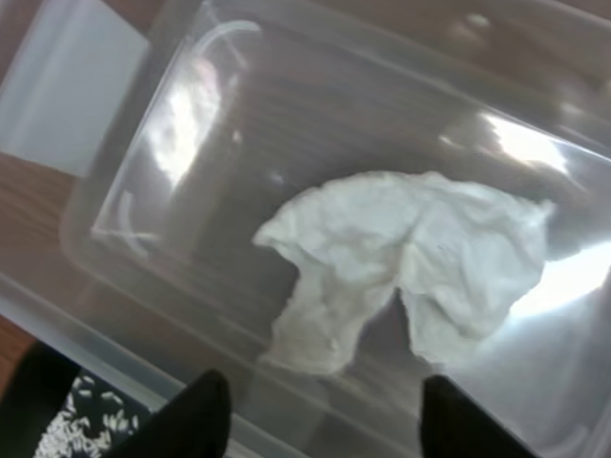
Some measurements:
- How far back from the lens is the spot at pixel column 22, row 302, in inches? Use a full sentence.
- The z-distance from the camera to the spot at pixel column 22, row 302 is 6.8 inches.
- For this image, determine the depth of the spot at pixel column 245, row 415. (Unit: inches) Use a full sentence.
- The depth of the spot at pixel column 245, row 415 is 9.7 inches.
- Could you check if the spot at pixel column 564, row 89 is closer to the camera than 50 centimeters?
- yes
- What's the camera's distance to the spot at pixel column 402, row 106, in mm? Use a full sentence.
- The distance from the camera to the spot at pixel column 402, row 106 is 242 millimeters.
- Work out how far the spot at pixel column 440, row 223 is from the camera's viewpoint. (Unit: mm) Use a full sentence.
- Measured from the camera, the spot at pixel column 440, row 223 is 217 millimeters away.
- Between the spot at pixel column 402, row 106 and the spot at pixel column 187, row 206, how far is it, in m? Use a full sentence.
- The spot at pixel column 187, row 206 and the spot at pixel column 402, row 106 are 0.132 meters apart.
